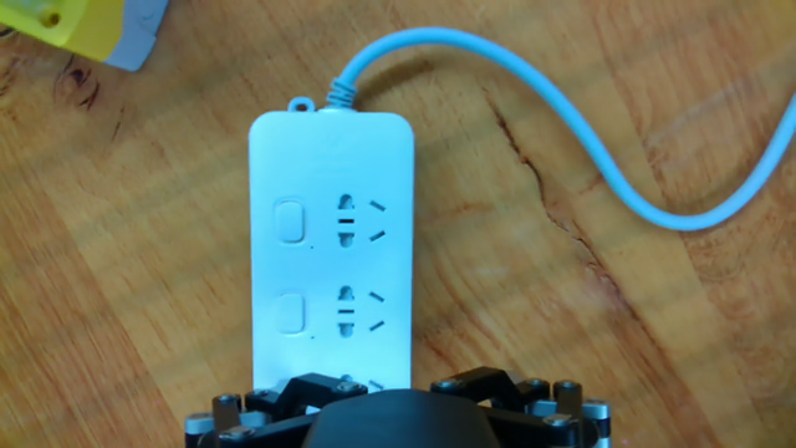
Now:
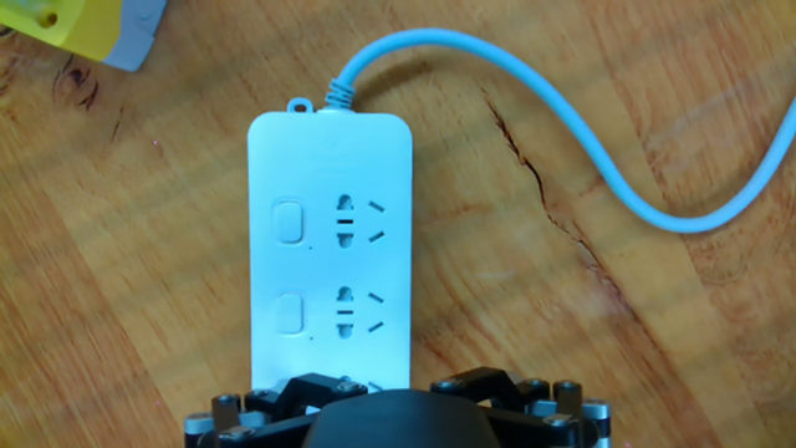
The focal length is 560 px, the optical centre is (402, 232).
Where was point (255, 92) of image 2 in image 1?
[256, 91]
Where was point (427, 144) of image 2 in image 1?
[428, 143]
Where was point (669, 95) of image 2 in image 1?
[668, 94]
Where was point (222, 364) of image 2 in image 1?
[223, 363]
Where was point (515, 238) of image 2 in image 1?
[515, 236]
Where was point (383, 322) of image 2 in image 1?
[384, 321]
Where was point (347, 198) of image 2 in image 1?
[348, 197]
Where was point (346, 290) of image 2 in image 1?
[347, 289]
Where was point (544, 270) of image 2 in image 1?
[544, 268]
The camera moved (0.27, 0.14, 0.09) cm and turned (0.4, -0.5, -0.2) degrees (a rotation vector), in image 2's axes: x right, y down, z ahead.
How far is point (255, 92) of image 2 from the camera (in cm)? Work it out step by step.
Same point in image 1: (256, 91)
Lens distortion: small
With the camera's turn undone = (256, 91) rotated by (-0.4, 0.5, 0.2) degrees = (262, 95)
Disparity in x = 262 - 255 = 7 px, too small to triangulate
Depth by eye ≈ 27.7 cm
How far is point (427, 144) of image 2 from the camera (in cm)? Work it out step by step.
Same point in image 1: (428, 143)
Lens distortion: small
With the camera's turn undone = (428, 143) rotated by (-0.4, 0.5, 0.2) degrees = (433, 147)
Disparity in x = 433 - 427 = 6 px, too small to triangulate
Depth by eye ≈ 28.1 cm
